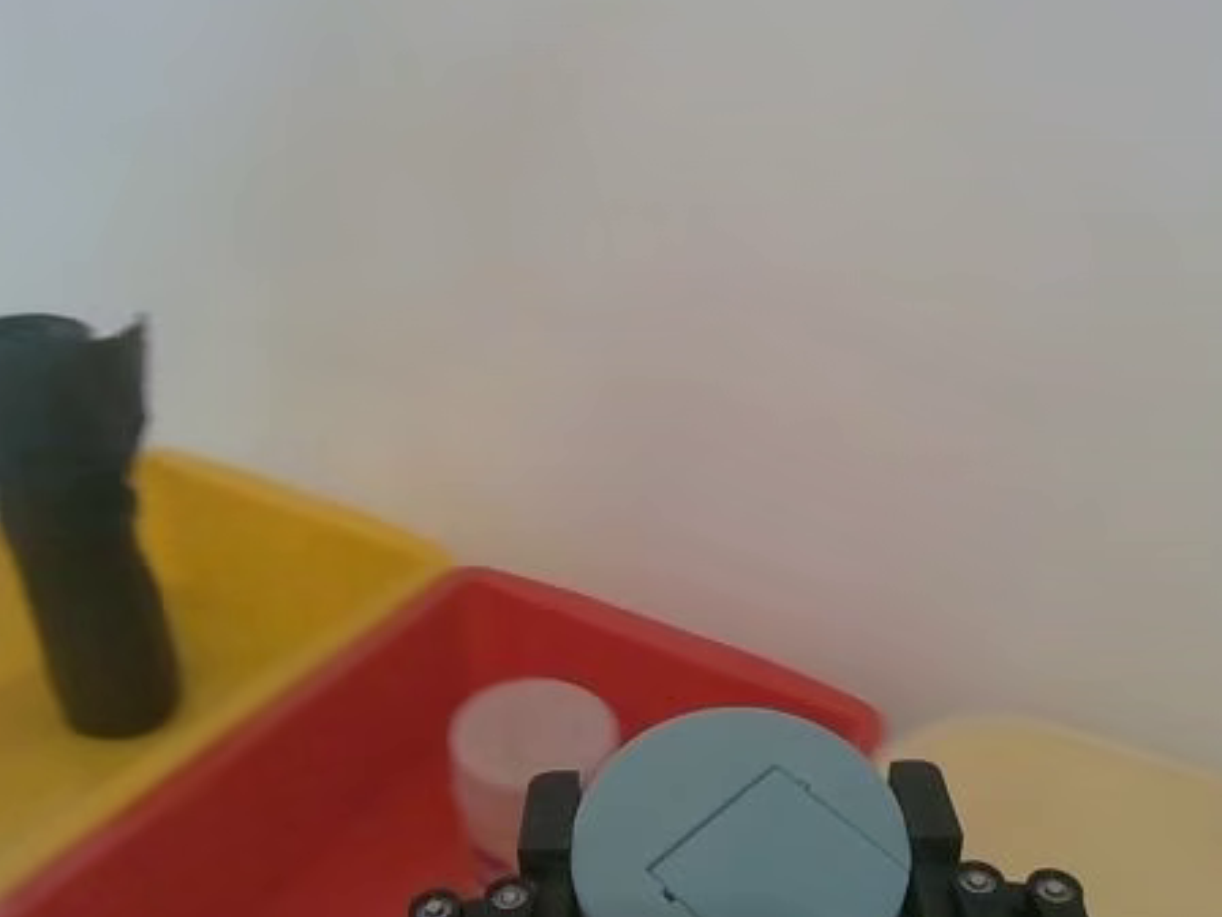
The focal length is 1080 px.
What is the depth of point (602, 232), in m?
0.380
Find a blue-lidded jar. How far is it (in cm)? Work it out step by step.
Position in the image: (741, 847)
Opposite edges: (573, 881), (910, 857)
Apparent span = √((910 − 573)² + (881 − 857)²) = 338 px
Actual span ≈ 4.6 cm
Distance = focal length × actual span / apparent span = 1080 × 4.6 / 338 = 14.7 cm
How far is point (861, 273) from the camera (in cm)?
33.5
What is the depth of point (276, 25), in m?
0.408
